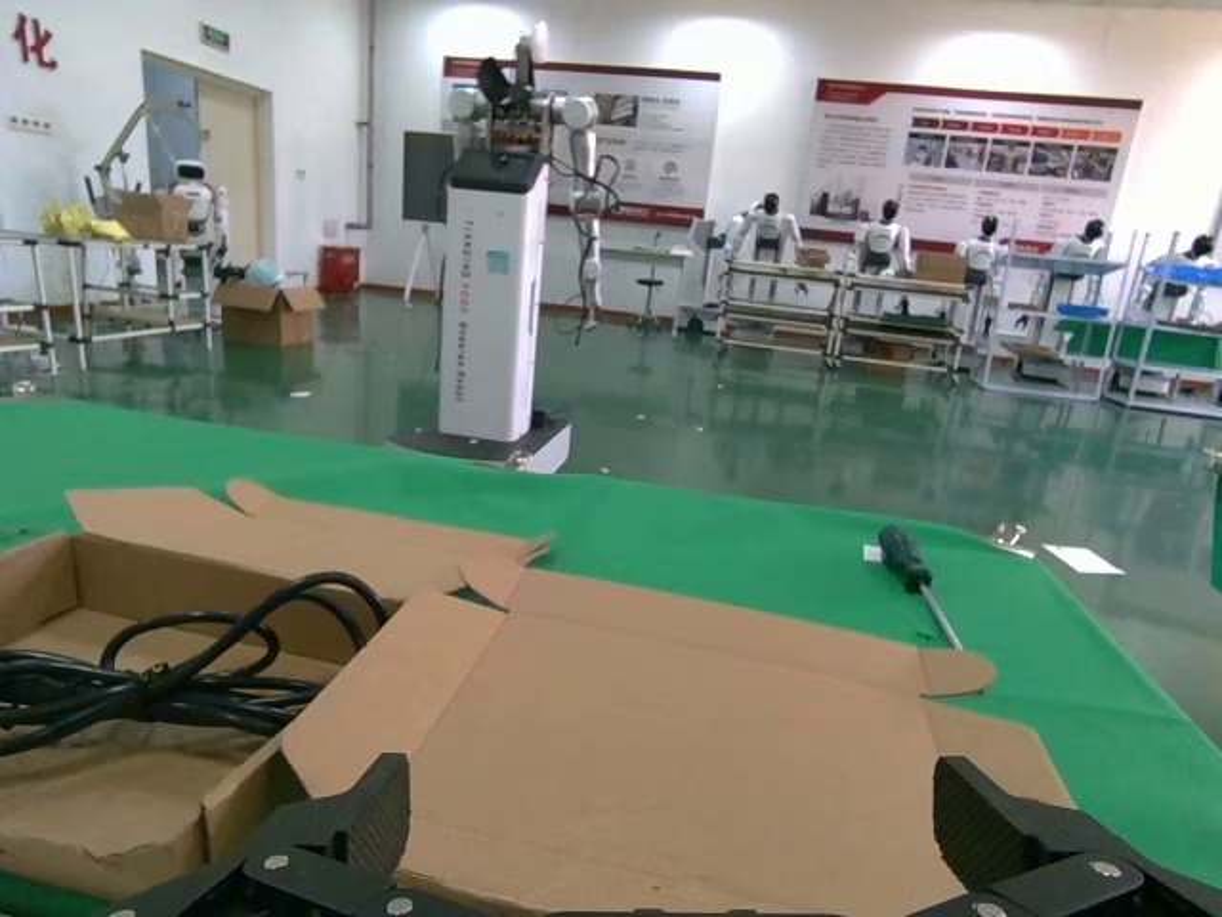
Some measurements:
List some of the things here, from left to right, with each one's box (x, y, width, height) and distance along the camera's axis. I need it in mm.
1. black cable: [0, 573, 388, 184], 358 mm
2. brown cardboard box: [0, 489, 542, 409], 330 mm
3. open cardboard box: [42, 483, 1027, 432], 334 mm
4. brown cardboard box: [113, 191, 78, 52], 4524 mm
5. white humanoid robot: [170, 160, 59, 107], 5055 mm
6. green exit sign: [200, 23, 31, 29], 5427 mm
7. brown cardboard box: [214, 283, 111, 65], 5143 mm
8. red box: [319, 246, 42, 48], 6621 mm
9. white humanoid robot: [391, 23, 224, 449], 2567 mm
10. red and white poster: [443, 57, 277, 170], 6307 mm
11. white humanoid robot: [727, 193, 73, 109], 6119 mm
12. brown cardboard box: [796, 245, 35, 22], 6165 mm
13. red and white poster: [798, 80, 344, 170], 5949 mm
14. white humanoid robot: [848, 199, 65, 114], 6059 mm
15. green screwdriver: [878, 525, 84, 125], 656 mm
16. brown cardboard box: [915, 252, 53, 33], 5998 mm
17. white humanoid robot: [955, 216, 53, 126], 5883 mm
18. metal shelf rack: [974, 233, 164, 168], 5905 mm
19. metal shelf rack: [1104, 233, 118, 185], 5746 mm

